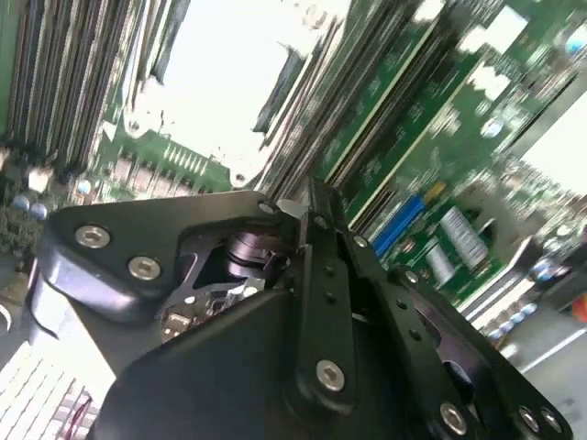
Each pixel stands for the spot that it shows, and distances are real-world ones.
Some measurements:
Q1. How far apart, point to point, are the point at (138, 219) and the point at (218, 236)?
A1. 0.024 metres

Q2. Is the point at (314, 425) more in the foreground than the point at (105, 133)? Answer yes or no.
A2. Yes

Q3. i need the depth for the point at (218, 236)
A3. 0.104 metres

